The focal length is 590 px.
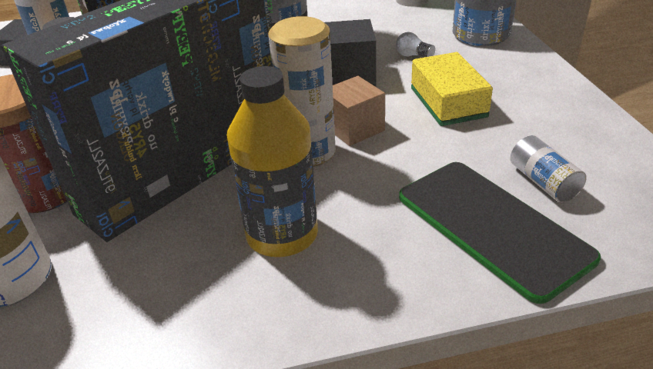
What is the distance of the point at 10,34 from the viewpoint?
76.5 cm

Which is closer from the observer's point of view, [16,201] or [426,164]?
[16,201]

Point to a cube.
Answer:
(353, 51)

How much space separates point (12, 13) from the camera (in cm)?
247.5

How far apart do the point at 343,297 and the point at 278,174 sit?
4.16 inches

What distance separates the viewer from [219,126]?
0.551 meters

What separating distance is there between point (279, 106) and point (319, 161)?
6.16 inches

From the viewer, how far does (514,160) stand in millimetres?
543

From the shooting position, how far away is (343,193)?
542 millimetres

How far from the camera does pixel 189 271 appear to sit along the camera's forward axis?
47.5 cm

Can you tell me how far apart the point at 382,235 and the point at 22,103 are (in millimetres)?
313

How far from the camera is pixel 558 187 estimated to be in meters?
0.500

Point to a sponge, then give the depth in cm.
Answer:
[450, 88], 60.5 cm

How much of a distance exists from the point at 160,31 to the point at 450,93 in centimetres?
29.0

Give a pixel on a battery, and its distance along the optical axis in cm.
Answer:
(547,168), 51.0 cm

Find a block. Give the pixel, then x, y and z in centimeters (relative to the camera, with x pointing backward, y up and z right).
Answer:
(358,110), at (-57.9, 7.3, 3.1)

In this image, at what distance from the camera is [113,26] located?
0.447 metres

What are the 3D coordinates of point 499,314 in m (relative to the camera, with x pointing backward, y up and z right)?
(-0.427, -0.094, 0.124)

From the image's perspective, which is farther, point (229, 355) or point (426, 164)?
point (426, 164)

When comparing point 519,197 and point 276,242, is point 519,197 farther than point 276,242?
Yes

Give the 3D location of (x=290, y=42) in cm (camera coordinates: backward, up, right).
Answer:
(-49.1, 11.8, -3.0)
